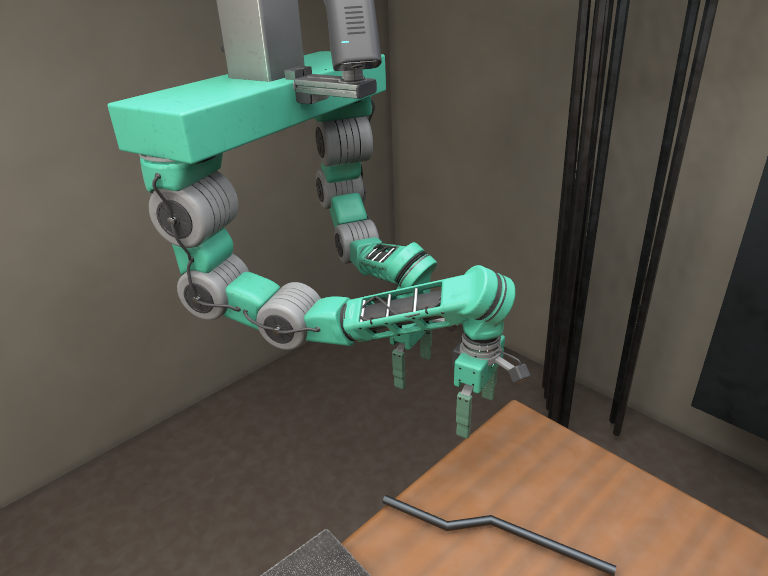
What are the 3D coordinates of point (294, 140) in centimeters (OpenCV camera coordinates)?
(-35.5, -58.5, 227.1)

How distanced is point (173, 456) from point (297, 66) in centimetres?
158.7

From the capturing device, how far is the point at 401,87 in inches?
97.89

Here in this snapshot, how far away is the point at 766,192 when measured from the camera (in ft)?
4.556

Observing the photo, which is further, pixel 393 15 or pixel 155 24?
pixel 393 15

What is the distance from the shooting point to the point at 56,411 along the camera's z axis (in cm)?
196.4

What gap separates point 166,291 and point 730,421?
1.900 meters

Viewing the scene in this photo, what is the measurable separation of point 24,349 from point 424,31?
1.844 m

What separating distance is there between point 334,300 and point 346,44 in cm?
43.4

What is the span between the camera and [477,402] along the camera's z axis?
2313 mm

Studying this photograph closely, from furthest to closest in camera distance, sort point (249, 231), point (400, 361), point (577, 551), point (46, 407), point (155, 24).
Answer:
point (249, 231) > point (46, 407) > point (155, 24) > point (400, 361) > point (577, 551)

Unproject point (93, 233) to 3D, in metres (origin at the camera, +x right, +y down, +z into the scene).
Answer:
(-0.937, -0.176, 1.848)

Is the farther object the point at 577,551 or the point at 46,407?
the point at 46,407

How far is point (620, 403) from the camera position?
200.5 cm

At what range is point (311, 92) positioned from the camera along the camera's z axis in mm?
1041

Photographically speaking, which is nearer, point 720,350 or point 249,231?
point 720,350

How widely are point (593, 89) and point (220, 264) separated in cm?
96.8

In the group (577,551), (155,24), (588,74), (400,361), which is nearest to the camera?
(577,551)

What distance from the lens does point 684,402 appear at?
2.075 metres

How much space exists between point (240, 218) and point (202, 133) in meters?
1.348

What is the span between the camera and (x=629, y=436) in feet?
6.968

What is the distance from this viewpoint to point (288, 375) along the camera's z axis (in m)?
2.507

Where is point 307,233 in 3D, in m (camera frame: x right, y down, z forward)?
(-0.332, -0.236, 2.484)
